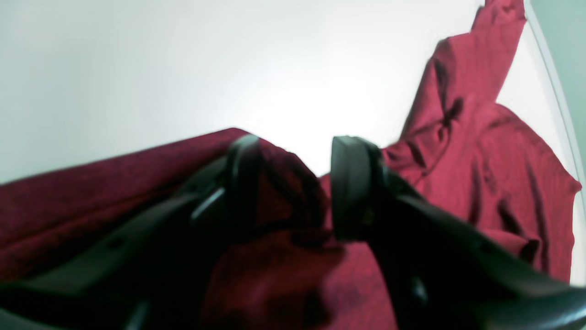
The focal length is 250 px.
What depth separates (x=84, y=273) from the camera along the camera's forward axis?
0.05 meters

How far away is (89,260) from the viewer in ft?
0.17

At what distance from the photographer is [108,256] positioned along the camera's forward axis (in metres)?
0.05

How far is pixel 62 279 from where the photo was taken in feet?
0.15

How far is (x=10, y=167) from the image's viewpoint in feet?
0.25
